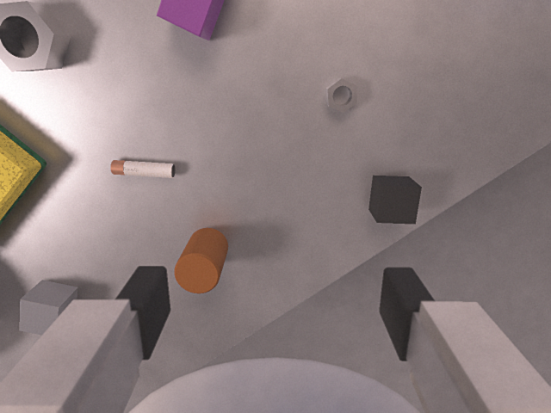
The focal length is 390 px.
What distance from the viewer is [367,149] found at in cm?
28.0

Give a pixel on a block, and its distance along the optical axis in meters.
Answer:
(44, 305), 0.294 meters

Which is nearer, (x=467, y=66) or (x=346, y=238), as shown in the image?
(x=467, y=66)

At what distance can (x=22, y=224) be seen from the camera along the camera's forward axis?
0.996 ft

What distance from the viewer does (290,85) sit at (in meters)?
0.266

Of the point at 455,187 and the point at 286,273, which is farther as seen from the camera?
the point at 286,273

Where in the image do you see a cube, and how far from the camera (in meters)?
[394,200], 0.264 meters

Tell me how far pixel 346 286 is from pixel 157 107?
1024 millimetres

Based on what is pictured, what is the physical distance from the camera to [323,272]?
0.314 meters

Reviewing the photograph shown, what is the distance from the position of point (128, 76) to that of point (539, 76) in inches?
10.99

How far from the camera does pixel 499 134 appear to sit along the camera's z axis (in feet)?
0.901

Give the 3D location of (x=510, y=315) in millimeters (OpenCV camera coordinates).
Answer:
(745, 344, 1222)

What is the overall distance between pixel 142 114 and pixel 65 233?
118 mm

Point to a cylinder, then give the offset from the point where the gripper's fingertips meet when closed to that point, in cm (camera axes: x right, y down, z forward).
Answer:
(201, 261), offset (-4.9, 0.5, 11.5)

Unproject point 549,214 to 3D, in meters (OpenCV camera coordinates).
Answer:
(0.786, 0.023, 1.107)

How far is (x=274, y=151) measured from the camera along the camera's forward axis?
11.06 inches

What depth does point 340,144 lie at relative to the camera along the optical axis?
0.279 m

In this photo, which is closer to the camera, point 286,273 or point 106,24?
point 106,24

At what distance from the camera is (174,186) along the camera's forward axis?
0.291 metres

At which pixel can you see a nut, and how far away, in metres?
(47, 34), 0.238 metres

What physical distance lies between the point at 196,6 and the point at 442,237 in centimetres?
108.0

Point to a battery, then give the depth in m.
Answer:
(143, 169), 0.276 m
